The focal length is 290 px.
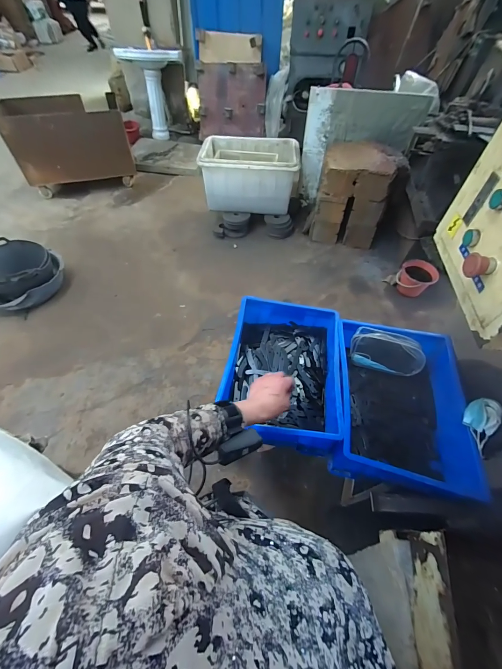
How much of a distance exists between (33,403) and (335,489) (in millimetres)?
1558

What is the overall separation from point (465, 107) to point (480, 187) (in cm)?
168.0

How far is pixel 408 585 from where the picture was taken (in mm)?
525

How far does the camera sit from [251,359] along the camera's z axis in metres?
0.85

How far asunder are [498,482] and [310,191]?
2.40m

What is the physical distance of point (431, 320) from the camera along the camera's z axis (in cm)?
189.9

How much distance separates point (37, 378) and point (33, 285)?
0.69 metres

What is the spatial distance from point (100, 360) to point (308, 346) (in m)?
1.36

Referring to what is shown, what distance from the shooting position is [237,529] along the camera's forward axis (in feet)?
0.84

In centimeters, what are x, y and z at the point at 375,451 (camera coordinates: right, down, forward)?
(32.8, 30.9, 75.6)

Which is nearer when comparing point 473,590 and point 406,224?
point 473,590

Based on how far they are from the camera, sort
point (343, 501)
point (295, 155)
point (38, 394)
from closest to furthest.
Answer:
point (343, 501)
point (38, 394)
point (295, 155)

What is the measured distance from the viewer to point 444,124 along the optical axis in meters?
1.57

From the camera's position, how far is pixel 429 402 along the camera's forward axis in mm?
831

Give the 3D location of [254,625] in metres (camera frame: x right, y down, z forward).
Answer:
(0.002, 0.162, 0.160)

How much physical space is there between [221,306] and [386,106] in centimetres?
172.3

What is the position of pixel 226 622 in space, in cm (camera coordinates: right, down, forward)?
(-1.2, 14.2, 14.2)

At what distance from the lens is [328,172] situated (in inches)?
74.68

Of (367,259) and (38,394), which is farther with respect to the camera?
(367,259)

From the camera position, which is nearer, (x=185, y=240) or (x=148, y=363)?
(x=148, y=363)

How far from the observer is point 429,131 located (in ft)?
5.21

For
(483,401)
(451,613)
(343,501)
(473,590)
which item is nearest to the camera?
(451,613)

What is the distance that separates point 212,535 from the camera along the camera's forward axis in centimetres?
19.1
